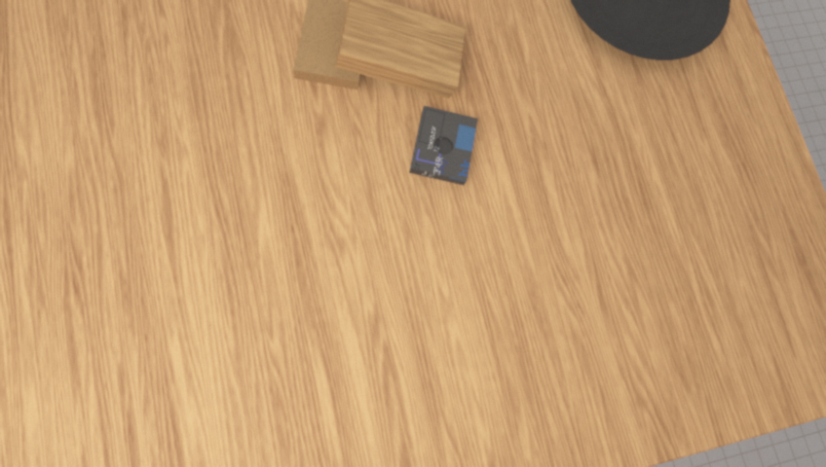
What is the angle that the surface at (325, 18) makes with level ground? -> 0 deg
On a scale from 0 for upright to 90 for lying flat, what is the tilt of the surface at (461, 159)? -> 90 deg
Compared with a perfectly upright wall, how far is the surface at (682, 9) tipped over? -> 89 deg
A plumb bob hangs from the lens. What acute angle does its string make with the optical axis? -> 17 deg
